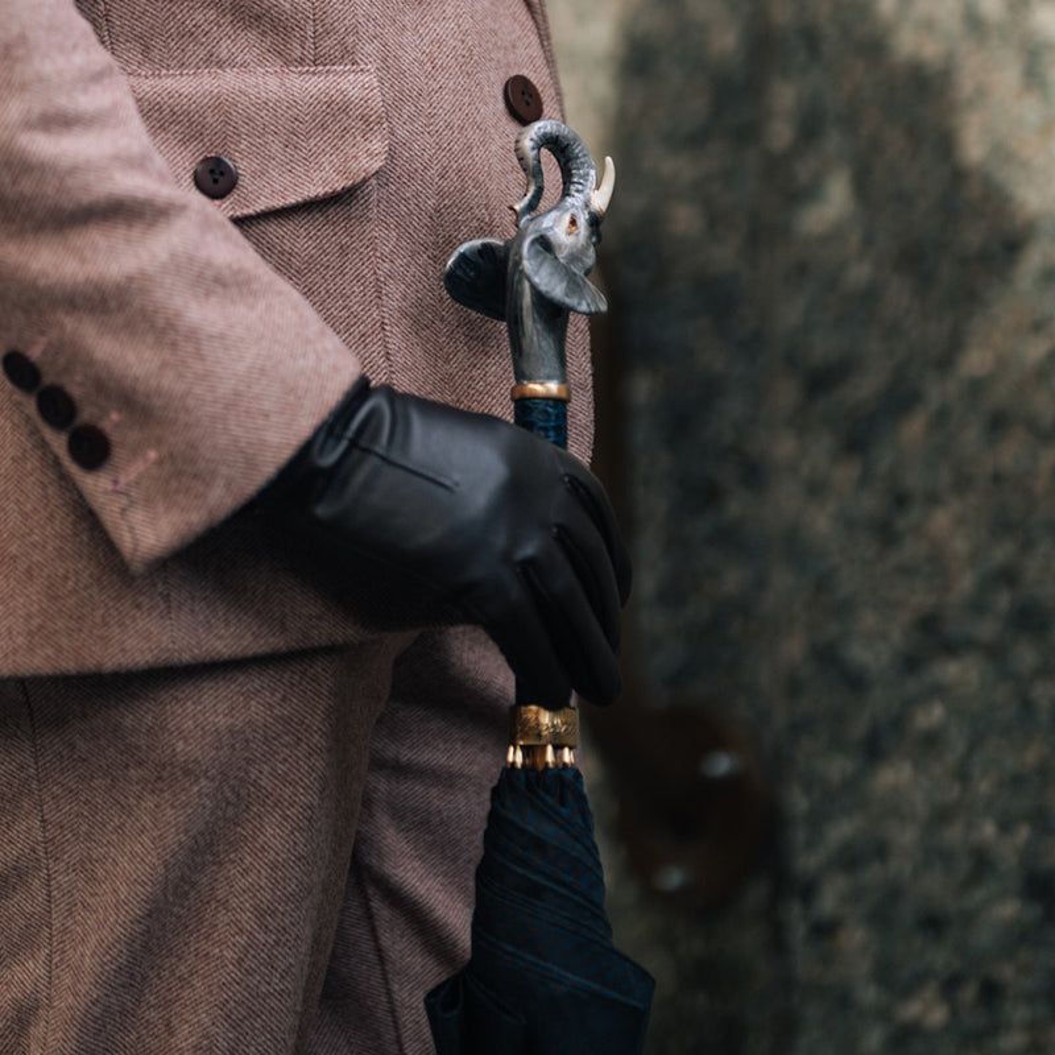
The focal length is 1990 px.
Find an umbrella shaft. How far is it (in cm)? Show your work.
Location: (557, 433)
Opposite edges: (533, 768), (543, 396)
Apparent span = sqrt((543 - 533)^2 + (768 - 396)^2) = 372 px
Physical span: about 19.0 cm
Depth = focal length * physical span / apparent span = 1990 * 19.0 / 372 = 101.6 cm
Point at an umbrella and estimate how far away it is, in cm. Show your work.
Location: (543, 787)
Opposite edges: (543, 121), (543, 1051)
Apparent span = 1051 - 121 = 930 px
Physical span: about 46.2 cm
Depth = focal length * physical span / apparent span = 1990 * 46.2 / 930 = 98.9 cm
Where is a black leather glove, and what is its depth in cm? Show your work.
Location: (463, 534)
Opposite edges: (307, 442), (619, 629)
Apparent span = sqrt((619 - 307)^2 + (629 - 442)^2) = 364 px
Physical span: about 16.8 cm
Depth = focal length * physical span / apparent span = 1990 * 16.8 / 364 = 91.8 cm
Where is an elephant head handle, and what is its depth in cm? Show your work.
Location: (538, 264)
Opposite edges: (520, 420), (562, 124)
Apparent span = sqrt((562 - 520)^2 + (420 - 124)^2) = 299 px
Physical span: about 15.3 cm
Depth = focal length * physical span / apparent span = 1990 * 15.3 / 299 = 101.8 cm
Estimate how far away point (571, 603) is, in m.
0.944
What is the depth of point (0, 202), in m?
0.891
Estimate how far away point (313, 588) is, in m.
0.944
